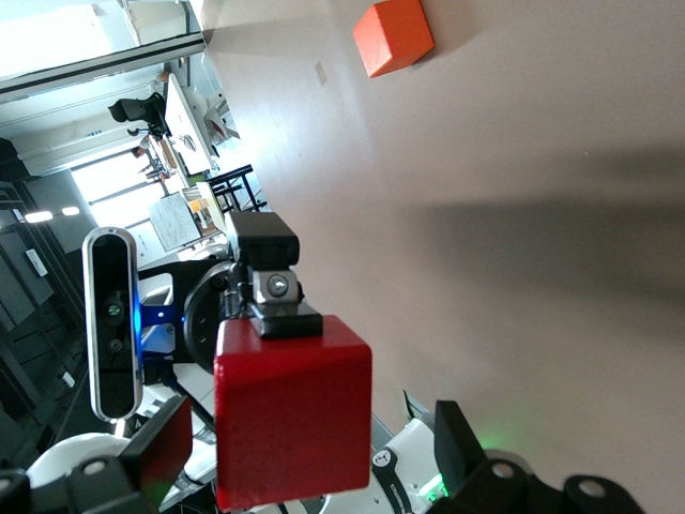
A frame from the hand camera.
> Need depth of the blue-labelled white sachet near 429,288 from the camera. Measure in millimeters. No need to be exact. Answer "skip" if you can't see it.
skip
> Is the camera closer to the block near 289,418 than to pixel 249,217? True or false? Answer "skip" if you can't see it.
true
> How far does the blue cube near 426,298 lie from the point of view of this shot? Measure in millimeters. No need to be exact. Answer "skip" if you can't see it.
skip
